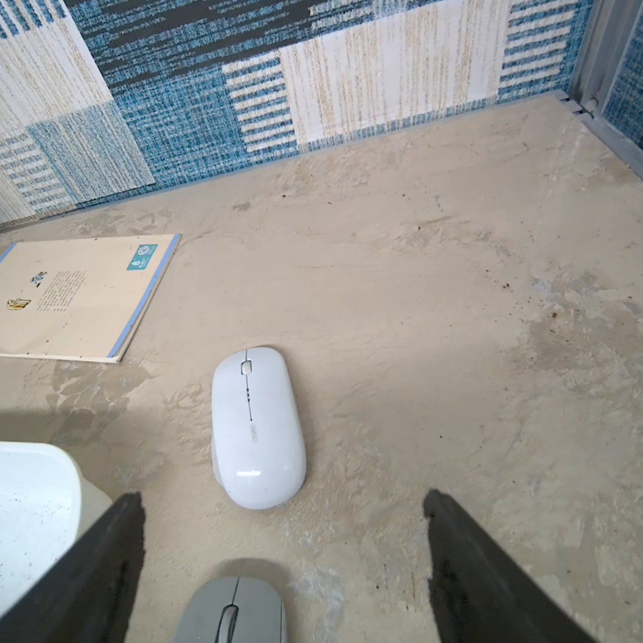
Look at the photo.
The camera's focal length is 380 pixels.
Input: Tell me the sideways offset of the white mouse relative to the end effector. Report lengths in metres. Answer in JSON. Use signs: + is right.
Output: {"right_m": -0.018}
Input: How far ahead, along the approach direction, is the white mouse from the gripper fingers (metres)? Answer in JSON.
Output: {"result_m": 0.117}
